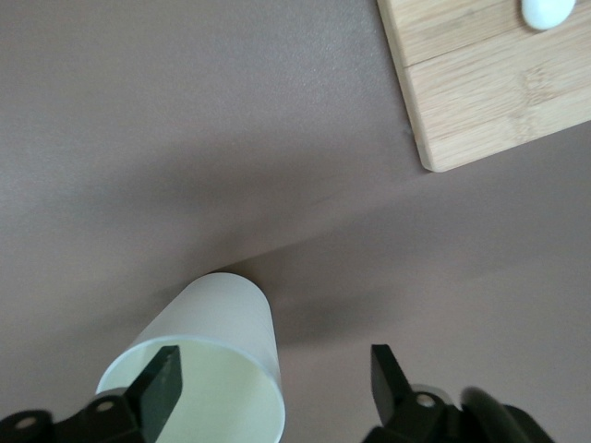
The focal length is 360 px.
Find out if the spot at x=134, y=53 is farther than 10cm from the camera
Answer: yes
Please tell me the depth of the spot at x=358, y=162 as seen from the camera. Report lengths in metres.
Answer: 0.197m
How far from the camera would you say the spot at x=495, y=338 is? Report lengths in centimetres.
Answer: 23.2cm
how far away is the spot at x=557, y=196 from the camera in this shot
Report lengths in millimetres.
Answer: 205mm
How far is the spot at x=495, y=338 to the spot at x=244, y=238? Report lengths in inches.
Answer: 6.9in
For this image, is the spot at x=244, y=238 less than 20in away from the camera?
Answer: yes
